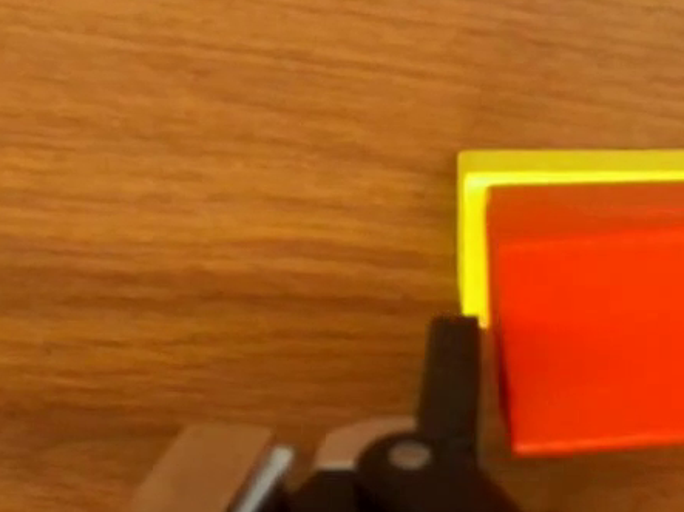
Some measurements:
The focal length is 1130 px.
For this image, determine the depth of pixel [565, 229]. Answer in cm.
15.3

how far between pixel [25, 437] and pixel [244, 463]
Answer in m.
0.151

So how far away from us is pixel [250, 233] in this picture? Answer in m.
0.243

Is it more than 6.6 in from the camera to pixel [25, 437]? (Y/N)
Y

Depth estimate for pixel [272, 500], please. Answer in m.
0.116

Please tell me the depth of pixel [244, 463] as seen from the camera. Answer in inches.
4.7

